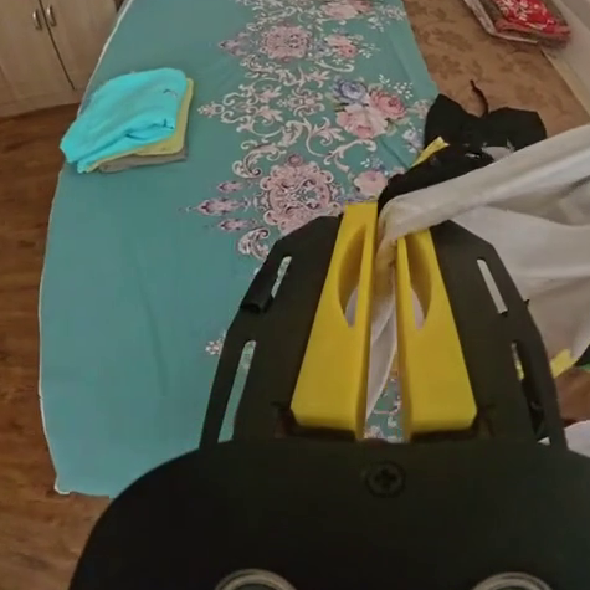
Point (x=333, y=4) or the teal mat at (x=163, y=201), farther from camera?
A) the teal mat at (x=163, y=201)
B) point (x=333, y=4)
B)
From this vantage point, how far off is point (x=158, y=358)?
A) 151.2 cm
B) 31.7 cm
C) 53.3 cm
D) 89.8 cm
D)
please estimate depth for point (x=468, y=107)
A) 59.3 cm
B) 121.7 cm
B)
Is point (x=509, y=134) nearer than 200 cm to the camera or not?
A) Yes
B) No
A)
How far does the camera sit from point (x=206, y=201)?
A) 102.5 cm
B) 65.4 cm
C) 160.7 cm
A)
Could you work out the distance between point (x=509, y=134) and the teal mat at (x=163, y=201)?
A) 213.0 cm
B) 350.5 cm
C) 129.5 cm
C)
